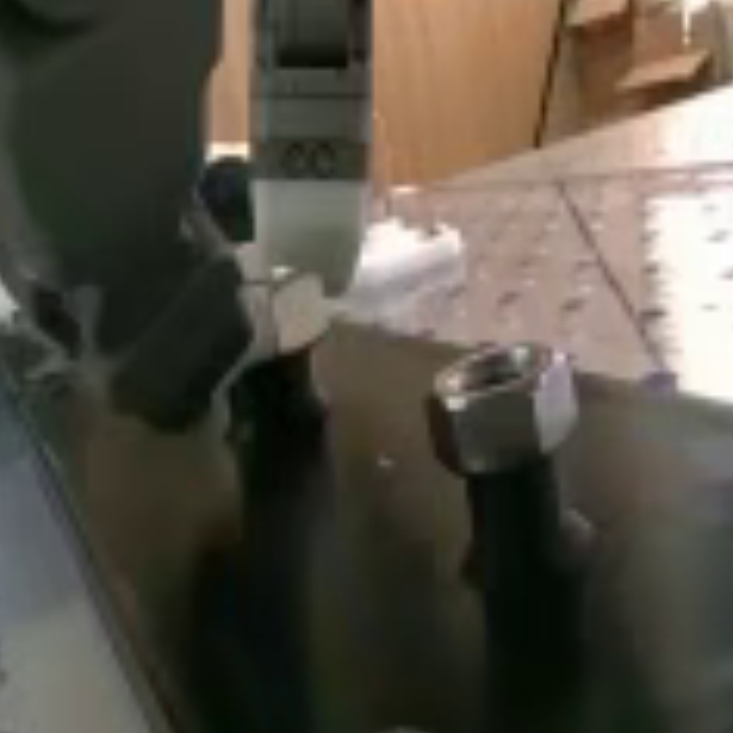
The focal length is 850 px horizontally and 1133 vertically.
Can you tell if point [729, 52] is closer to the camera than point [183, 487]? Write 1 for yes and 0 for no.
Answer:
0
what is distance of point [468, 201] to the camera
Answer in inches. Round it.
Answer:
It's roughly 16 in from the lens.
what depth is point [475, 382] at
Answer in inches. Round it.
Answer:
The depth is 3 in.
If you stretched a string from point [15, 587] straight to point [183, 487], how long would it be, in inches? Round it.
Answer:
1 in
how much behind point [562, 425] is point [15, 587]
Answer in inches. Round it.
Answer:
About 2 in further away.
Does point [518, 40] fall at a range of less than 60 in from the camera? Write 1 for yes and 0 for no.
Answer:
0
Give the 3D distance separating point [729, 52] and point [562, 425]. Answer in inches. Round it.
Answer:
About 120 in.
